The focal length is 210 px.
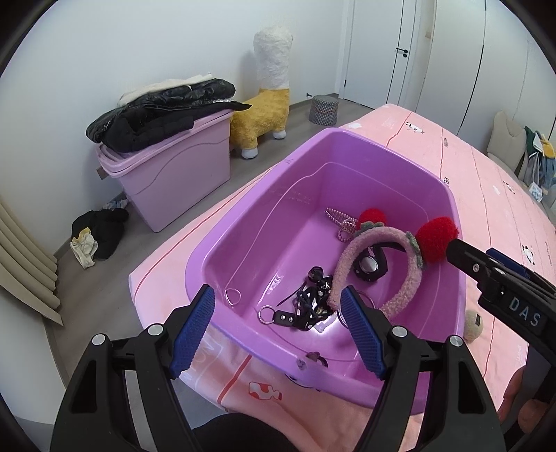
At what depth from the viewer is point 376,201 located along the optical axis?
0.378m

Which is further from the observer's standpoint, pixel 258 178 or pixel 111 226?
pixel 111 226

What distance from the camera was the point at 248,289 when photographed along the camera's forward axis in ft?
0.916

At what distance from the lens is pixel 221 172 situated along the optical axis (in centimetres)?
116.2

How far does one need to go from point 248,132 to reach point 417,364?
1.413 metres

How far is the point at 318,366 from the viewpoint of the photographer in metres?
0.116

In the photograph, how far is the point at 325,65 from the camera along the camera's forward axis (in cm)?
204.1

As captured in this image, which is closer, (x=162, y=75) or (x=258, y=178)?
(x=258, y=178)

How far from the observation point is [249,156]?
1395mm

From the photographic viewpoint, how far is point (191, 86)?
0.813m

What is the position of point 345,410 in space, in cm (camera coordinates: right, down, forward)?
(10.0, 26.4, 22.4)

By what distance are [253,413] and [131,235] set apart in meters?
1.131

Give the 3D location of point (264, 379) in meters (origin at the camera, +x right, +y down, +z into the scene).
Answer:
(-0.020, 0.210, 0.252)

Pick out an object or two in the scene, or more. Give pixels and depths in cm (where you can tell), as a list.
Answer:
- fuzzy pink headband [375,234]: 30.8 cm
- purple tub [448,195]: 26.3 cm
- pink storage box [174,167]: 85.9 cm
- alpaca plush [268,97]: 133.3 cm
- pink bead chain [342,223]

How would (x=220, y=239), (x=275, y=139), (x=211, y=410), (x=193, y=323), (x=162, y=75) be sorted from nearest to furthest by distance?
(x=193, y=323) → (x=220, y=239) → (x=211, y=410) → (x=162, y=75) → (x=275, y=139)

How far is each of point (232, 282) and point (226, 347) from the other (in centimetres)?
13.0

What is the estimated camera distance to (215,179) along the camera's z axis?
115.0 cm

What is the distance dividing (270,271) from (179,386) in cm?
63.7
